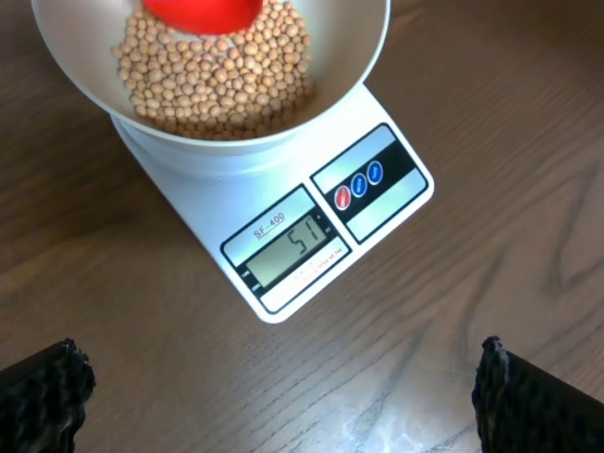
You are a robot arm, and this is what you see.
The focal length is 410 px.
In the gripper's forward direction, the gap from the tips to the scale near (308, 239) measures 16.1 cm.
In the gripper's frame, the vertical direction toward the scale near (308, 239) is down.
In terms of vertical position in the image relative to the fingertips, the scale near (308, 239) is further up.
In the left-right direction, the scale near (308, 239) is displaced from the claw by 1.4 cm to the right.
